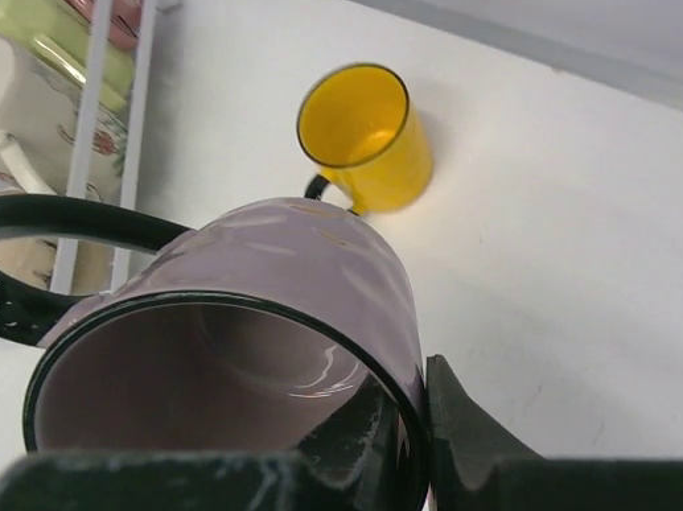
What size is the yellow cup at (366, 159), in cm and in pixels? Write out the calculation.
Actual span: about 11.2 cm
Opposite edges: (354, 65), (373, 212)
Apparent span = sqrt((373 - 354)^2 + (212 - 65)^2) = 148 px
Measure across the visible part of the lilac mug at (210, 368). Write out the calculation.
Actual span: about 7.8 cm
Opposite edges: (37, 367), (420, 371)
Apparent span = sqrt((420 - 37)^2 + (371 - 367)^2) = 383 px
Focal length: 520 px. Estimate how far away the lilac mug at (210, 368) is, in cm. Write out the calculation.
Depth = focal length * actual span / apparent span = 520 * 7.8 / 383 = 10.6 cm
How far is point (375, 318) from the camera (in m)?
0.12
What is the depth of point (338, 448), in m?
0.08
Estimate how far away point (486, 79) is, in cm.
45.4
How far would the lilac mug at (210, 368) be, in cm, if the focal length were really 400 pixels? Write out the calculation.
Depth = focal length * actual span / apparent span = 400 * 7.8 / 383 = 8.1 cm
